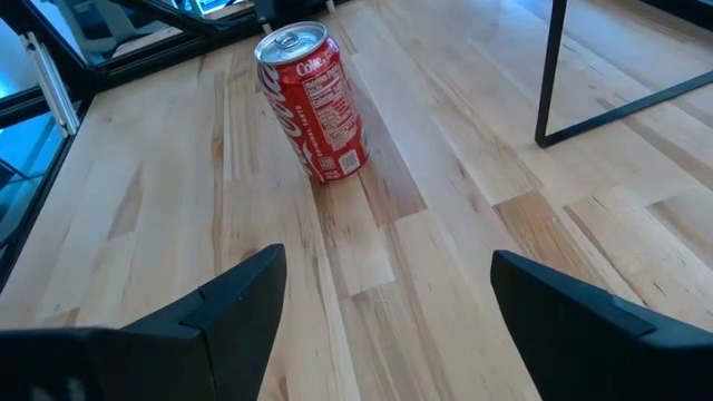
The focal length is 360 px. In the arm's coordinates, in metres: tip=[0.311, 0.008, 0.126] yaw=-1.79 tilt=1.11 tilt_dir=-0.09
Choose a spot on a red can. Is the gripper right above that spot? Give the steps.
Red can: at (301, 68)
Where the gripper would land: (439, 387)
Error right in the image: about -0.057 m
Error up in the image: about 0.175 m
Image right, in the arm's axes = (cos(yaw), sin(yaw)) = (cos(-1.79), sin(-1.79)) = (-0.217, -0.976)
Image up, in the arm's axes = (-sin(yaw), cos(yaw)) = (0.976, -0.217)
Move = error right * image right + error up * image up = -0.057 * (-0.217, -0.976) + 0.175 * (0.976, -0.217) = (0.183, 0.018) m
Target = tip + move = (0.311, 0.008) + (0.183, 0.018) = (0.494, 0.026) m
Distance to move = sqrt(0.183^2 + 0.018^2) = 0.184 m
Lined up (within 0.02 m)? 0.184 >= 0.02, so no
